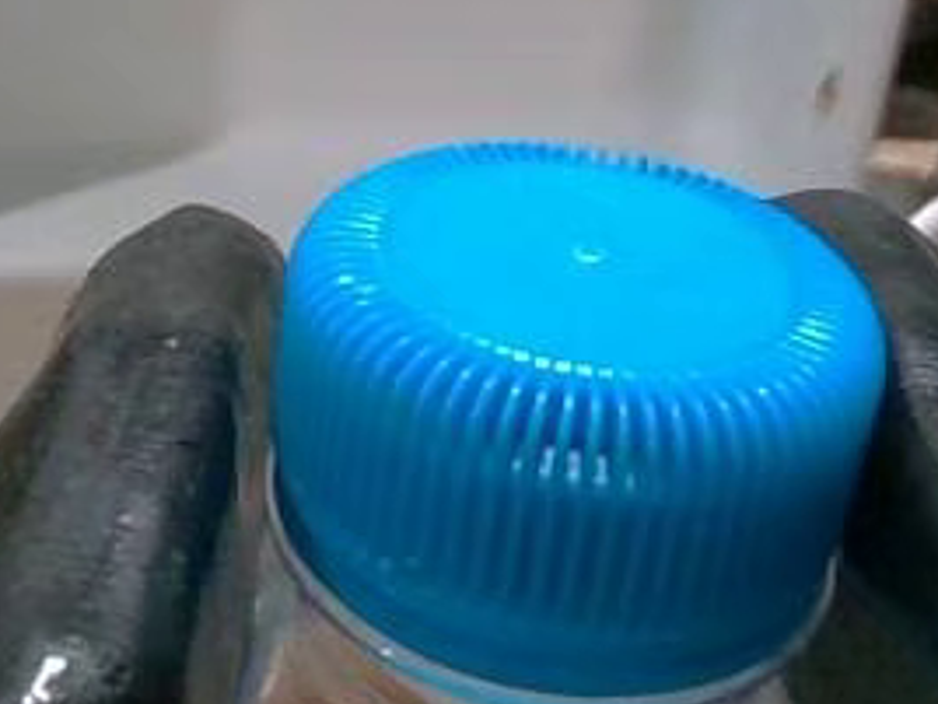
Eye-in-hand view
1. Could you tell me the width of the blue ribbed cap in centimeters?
approximately 2.9 cm
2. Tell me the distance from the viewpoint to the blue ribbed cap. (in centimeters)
approximately 6.3 cm
